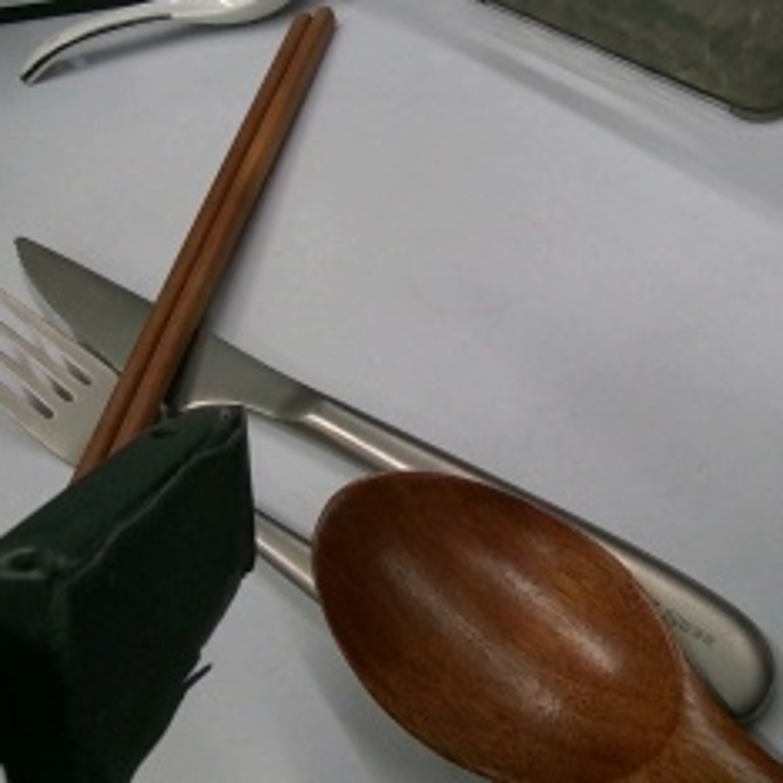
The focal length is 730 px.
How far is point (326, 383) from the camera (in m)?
0.176
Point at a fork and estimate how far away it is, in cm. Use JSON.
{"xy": [55, 389], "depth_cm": 18.3}
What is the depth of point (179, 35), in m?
0.309
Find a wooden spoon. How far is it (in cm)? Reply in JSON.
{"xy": [493, 624], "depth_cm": 11.5}
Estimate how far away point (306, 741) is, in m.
0.124
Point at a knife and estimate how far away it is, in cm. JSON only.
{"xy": [102, 309], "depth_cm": 19.5}
